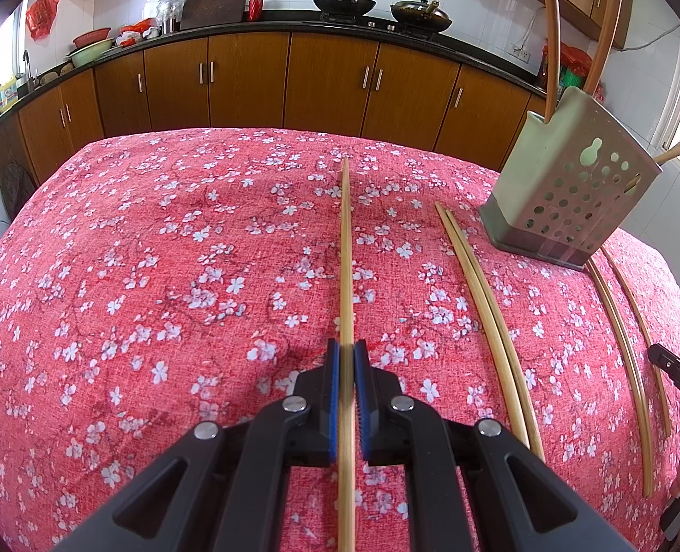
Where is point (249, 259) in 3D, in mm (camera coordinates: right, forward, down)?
(-52, 158, -9)

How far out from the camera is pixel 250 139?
0.26 metres

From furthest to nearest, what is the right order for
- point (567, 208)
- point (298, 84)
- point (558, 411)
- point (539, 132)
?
point (298, 84) > point (567, 208) > point (539, 132) > point (558, 411)

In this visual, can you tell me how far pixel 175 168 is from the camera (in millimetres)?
211

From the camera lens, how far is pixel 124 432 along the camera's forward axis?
0.275 feet

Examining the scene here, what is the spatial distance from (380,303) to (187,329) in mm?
102

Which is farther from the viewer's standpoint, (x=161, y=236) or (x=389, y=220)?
(x=389, y=220)

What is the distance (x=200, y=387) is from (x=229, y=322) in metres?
0.04

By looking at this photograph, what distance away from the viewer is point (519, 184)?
17.8 cm

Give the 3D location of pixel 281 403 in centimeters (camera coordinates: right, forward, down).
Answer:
(-1.7, 7.5, 3.7)

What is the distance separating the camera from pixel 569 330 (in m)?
0.16

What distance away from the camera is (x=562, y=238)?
189 mm

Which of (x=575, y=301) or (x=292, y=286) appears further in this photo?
(x=575, y=301)

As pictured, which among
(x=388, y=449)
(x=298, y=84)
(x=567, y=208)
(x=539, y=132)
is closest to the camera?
(x=388, y=449)

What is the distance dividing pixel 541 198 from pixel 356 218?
0.464 ft

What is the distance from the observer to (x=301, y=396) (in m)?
0.08

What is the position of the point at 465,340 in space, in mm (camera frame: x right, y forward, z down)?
(70, 145, 36)

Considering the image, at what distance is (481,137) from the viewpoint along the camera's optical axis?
121.9 centimetres

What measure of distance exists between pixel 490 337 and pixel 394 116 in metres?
1.32

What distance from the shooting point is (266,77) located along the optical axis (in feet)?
3.38

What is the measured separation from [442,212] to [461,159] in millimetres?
1383

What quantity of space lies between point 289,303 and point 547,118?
207 millimetres
